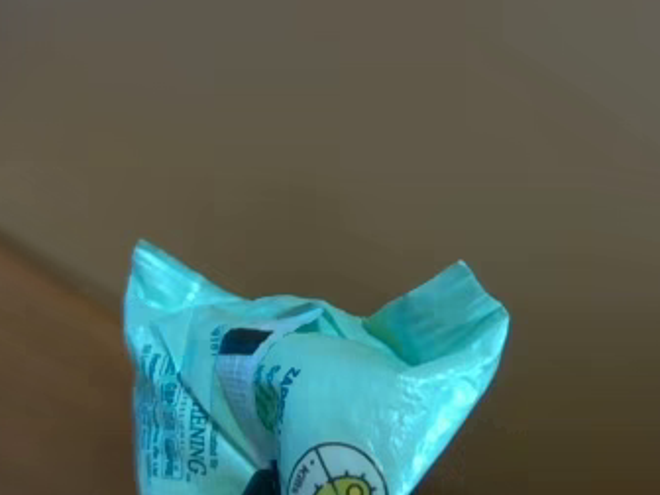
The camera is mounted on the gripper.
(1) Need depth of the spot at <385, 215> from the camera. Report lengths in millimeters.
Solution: 287 mm
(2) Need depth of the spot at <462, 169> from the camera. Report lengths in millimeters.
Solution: 259 mm
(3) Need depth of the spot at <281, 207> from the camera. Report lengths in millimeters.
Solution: 295 mm
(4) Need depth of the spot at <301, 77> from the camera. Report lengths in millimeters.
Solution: 237 mm
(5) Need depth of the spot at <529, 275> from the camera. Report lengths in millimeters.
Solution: 304 mm
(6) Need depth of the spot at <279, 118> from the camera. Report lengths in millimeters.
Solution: 254 mm
